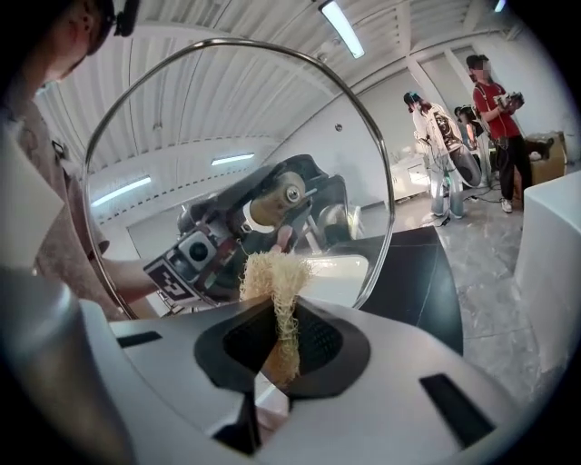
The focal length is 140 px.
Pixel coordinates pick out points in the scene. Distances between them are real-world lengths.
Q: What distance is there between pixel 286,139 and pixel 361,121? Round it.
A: It comes to 2.1 meters.
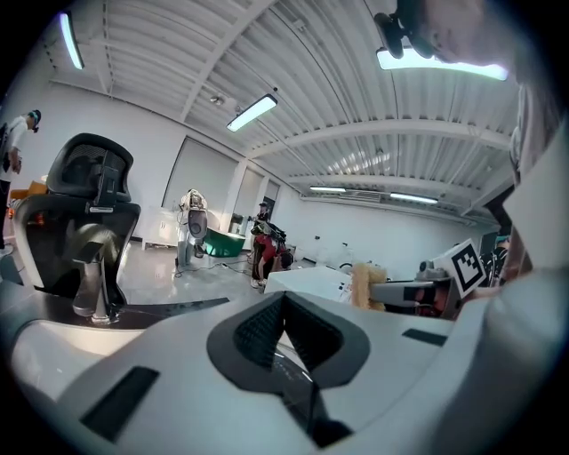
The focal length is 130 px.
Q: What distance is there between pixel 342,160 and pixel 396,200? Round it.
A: It comes to 2.5 meters.
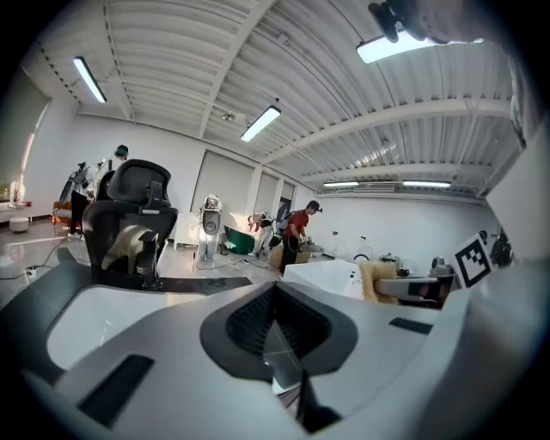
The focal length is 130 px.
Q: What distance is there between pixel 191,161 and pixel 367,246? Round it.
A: It comes to 5.8 meters.
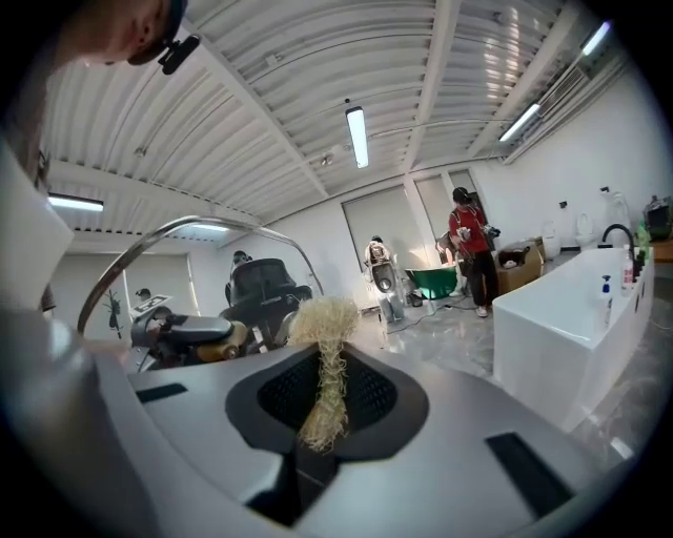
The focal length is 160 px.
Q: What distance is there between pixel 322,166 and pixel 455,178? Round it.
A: It comes to 3.3 meters.
